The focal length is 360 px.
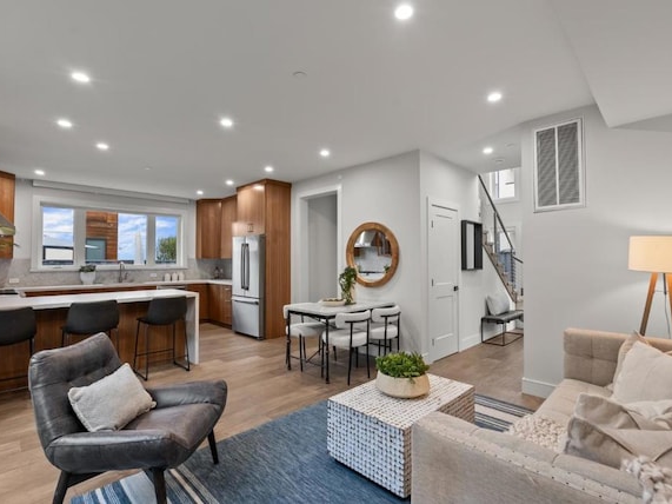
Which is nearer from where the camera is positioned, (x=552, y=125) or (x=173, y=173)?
(x=552, y=125)

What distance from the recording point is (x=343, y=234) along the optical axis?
5.48 meters

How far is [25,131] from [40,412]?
355 centimetres

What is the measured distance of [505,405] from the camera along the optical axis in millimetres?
3291

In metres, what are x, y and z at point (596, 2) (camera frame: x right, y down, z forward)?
(1.21, -1.15, 1.63)

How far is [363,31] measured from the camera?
2.22 m

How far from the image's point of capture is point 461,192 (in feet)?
17.7

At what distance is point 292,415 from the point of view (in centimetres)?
310

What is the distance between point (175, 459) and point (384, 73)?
2796 mm

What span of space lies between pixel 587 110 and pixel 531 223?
1128mm

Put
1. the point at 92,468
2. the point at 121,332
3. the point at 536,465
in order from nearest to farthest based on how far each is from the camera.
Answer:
the point at 536,465 → the point at 92,468 → the point at 121,332

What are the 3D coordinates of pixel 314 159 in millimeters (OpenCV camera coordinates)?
(-293, -1294, 5025)

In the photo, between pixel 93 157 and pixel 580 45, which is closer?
pixel 580 45

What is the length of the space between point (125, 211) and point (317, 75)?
240 inches

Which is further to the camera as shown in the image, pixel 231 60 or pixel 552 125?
pixel 552 125

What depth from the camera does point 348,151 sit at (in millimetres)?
4650

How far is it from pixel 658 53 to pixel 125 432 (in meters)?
3.50

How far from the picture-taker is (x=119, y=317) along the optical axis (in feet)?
13.4

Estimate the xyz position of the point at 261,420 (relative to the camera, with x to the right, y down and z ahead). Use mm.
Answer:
(-615, 1407, 2999)

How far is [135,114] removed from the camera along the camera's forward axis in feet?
11.6

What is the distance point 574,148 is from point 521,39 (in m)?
1.54

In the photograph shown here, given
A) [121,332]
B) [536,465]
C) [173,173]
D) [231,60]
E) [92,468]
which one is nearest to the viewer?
[536,465]

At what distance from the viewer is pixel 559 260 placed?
341cm
